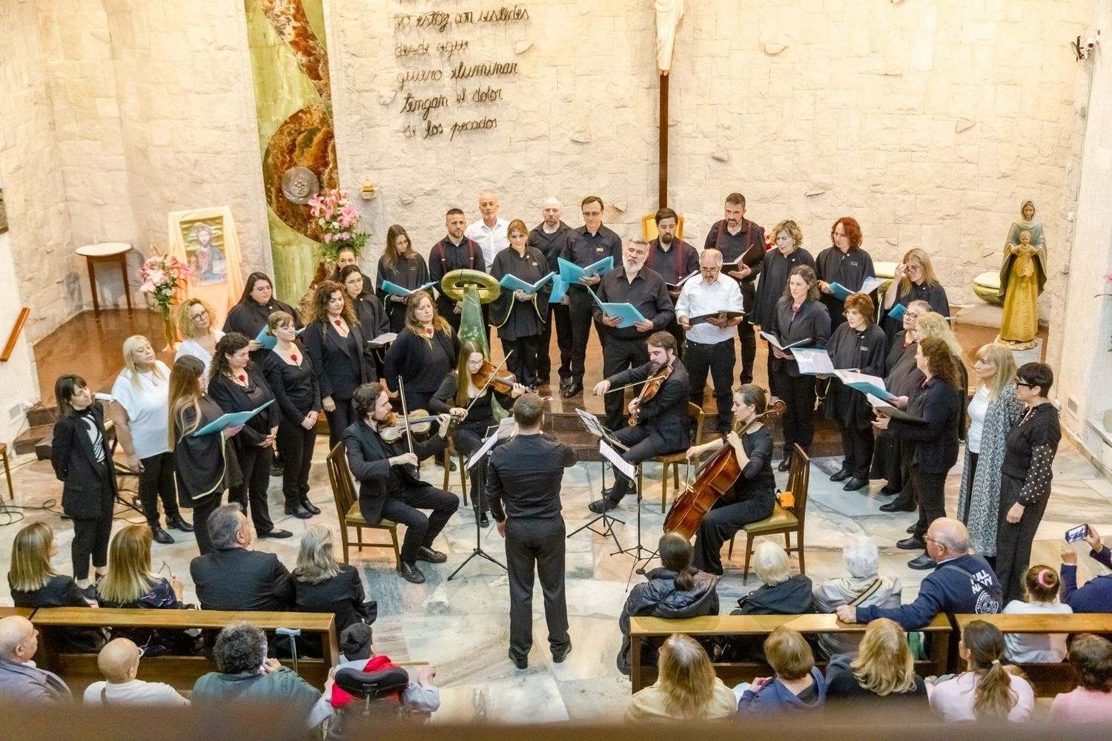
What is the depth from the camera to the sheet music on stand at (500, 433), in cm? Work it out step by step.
Edges: (466, 465), (518, 425)
True size across the view ≈ 35.9 cm
Size in the image = sqrt((518 - 466)^2 + (465 - 425)^2) = 66 px
Focal length ≈ 1120 px
Depth = focal length * true size / size in the image = 1120 * 35.9 / 66 = 609.2 cm
